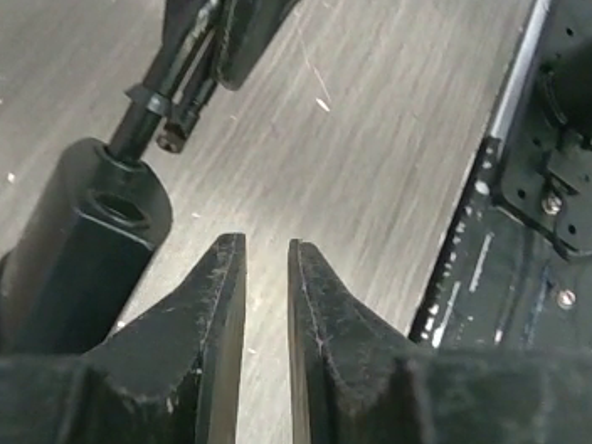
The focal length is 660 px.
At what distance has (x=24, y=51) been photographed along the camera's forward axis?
0.295 metres

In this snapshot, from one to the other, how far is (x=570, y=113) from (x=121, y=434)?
414 millimetres

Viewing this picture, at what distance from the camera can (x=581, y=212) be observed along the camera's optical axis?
0.407 meters

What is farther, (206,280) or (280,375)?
(280,375)

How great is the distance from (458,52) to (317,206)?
0.153 meters

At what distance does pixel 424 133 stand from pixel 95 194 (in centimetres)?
29.0

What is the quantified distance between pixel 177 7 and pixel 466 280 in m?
0.263

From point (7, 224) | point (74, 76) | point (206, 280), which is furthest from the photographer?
point (74, 76)

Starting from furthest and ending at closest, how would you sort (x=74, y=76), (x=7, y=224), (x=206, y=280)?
1. (x=74, y=76)
2. (x=7, y=224)
3. (x=206, y=280)

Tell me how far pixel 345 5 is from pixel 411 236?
0.465 feet

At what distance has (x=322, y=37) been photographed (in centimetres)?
37.1

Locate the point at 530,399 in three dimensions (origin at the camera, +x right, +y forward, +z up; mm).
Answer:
(12, 34, -9)

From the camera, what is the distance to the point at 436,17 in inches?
16.27

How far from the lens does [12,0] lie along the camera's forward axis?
11.76 inches

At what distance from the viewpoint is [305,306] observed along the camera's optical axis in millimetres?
101

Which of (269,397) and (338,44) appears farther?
(338,44)

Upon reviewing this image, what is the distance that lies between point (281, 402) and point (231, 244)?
0.614 feet

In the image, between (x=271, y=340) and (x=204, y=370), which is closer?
(x=204, y=370)

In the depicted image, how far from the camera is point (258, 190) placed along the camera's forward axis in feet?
1.077

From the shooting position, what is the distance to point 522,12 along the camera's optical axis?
1.477ft

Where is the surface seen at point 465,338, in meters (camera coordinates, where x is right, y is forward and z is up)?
(0.089, 0.357, -0.061)

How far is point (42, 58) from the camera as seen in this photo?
0.298 m

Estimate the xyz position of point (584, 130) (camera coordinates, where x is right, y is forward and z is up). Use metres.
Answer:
(0.179, 0.411, 0.057)
